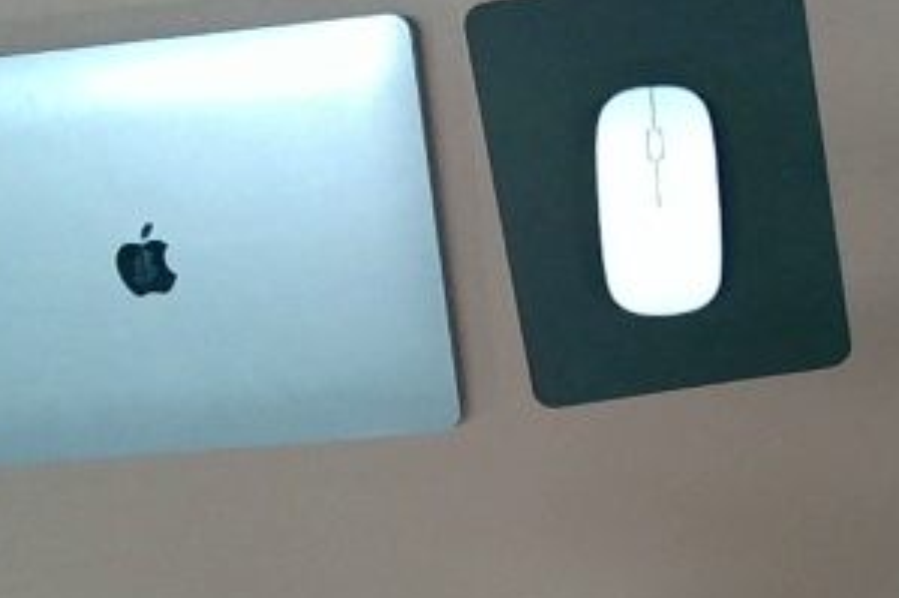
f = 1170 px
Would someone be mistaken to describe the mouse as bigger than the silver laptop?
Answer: yes
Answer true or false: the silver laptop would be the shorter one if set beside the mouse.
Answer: false
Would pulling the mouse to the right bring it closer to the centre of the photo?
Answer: no
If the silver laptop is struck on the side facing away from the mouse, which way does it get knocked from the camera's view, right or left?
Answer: right
